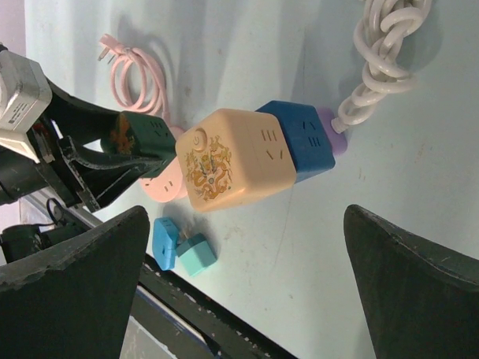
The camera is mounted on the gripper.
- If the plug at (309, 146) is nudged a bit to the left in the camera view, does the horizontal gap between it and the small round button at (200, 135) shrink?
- yes
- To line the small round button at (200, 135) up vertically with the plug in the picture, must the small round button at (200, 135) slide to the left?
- no
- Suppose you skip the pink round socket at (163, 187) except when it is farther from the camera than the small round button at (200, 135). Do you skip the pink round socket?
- no
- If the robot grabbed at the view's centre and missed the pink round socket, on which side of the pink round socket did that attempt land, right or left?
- right
